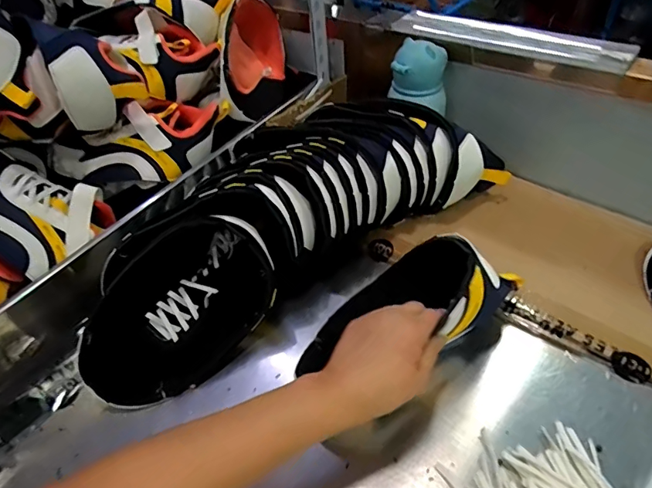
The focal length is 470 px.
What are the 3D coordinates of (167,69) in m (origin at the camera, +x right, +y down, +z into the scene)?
(-0.210, -0.230, 0.622)

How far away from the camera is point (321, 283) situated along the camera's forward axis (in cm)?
59.8

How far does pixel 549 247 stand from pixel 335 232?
276mm

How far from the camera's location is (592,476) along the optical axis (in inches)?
15.80

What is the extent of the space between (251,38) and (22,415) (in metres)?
0.601

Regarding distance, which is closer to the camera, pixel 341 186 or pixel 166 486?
pixel 166 486

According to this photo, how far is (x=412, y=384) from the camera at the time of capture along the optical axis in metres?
0.374

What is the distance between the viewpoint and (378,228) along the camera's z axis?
0.614 metres

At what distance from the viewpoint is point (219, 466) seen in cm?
32.3

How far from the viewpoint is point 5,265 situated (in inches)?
21.33

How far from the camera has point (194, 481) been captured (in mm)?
316

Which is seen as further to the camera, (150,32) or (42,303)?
(150,32)

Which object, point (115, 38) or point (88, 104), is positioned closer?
point (88, 104)

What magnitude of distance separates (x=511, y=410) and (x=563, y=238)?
0.263 m

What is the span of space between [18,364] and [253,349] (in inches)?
10.12

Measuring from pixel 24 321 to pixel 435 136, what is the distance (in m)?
0.534

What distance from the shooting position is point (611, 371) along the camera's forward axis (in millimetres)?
469

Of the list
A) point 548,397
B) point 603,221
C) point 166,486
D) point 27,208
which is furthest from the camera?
point 603,221

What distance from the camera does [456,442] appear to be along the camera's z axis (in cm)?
43.2

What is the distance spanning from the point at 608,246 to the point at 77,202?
645 millimetres

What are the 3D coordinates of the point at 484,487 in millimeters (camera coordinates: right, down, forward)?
(135, 208, 401)

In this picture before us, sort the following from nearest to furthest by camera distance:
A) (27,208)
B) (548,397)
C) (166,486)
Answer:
(166,486) < (548,397) < (27,208)

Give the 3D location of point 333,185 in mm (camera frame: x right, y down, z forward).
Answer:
(9, -68, 545)
